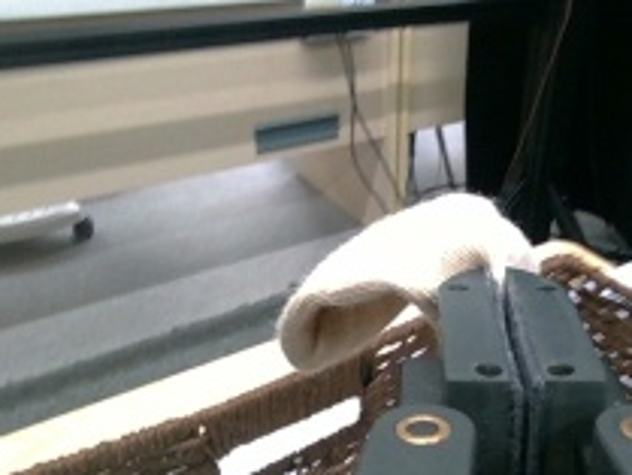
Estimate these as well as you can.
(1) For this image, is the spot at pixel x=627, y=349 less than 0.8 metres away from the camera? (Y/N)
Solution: Y.
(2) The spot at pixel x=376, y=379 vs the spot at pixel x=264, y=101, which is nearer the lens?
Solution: The spot at pixel x=376, y=379.
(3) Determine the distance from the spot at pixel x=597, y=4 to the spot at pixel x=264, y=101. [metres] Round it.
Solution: 0.8 metres.
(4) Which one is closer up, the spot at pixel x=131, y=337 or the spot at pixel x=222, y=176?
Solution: The spot at pixel x=131, y=337.
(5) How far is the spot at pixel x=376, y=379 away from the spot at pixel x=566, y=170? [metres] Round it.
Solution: 1.4 metres.
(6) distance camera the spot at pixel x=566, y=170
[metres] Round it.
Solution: 1.6 metres.
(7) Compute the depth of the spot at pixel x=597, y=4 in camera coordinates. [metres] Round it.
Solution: 1.4 metres.
